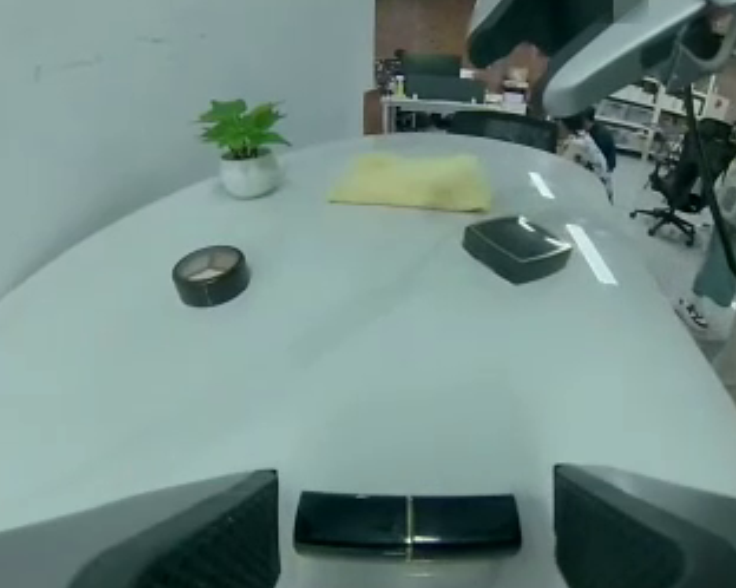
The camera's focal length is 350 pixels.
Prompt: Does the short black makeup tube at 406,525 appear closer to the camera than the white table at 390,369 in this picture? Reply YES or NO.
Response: YES.

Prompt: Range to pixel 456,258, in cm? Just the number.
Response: 26.7

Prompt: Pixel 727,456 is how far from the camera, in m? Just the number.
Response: 0.114

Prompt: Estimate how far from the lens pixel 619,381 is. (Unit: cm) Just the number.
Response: 16.1

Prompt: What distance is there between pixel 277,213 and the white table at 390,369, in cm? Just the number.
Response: 22.0

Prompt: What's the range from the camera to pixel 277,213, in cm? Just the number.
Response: 33.9

